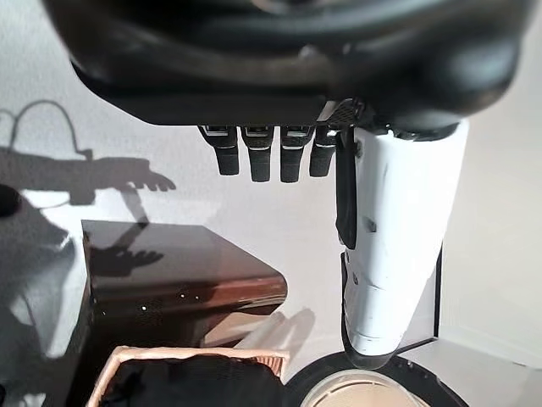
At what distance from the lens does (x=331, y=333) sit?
116.2 centimetres

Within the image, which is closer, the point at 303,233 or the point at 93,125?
the point at 93,125

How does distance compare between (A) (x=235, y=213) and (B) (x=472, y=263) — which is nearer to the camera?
(A) (x=235, y=213)

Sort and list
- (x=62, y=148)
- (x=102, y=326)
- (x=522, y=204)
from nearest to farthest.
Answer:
(x=102, y=326)
(x=62, y=148)
(x=522, y=204)

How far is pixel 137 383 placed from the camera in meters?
0.295

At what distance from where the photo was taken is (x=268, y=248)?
0.939 metres

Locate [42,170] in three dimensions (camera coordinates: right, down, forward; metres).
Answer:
(-0.481, -0.066, 0.578)

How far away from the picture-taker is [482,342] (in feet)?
4.869

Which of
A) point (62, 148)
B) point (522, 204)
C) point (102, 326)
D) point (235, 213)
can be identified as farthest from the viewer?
point (522, 204)

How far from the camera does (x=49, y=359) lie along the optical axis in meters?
0.604

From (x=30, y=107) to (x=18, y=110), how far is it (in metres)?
0.022

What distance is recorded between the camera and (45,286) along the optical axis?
23.33 inches

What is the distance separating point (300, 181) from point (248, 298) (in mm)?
622

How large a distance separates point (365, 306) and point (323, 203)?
99.9cm

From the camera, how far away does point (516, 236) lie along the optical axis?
4.229ft

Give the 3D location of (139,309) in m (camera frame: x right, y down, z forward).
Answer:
(-0.164, 0.131, 0.339)

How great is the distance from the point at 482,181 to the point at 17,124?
1.754 metres

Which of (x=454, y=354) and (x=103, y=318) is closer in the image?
(x=103, y=318)

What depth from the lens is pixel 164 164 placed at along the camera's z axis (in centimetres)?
72.3

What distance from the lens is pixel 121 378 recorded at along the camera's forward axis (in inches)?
11.67

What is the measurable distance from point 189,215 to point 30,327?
398 millimetres

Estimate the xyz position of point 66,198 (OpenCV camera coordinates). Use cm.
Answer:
(-45.2, -0.6, 60.5)
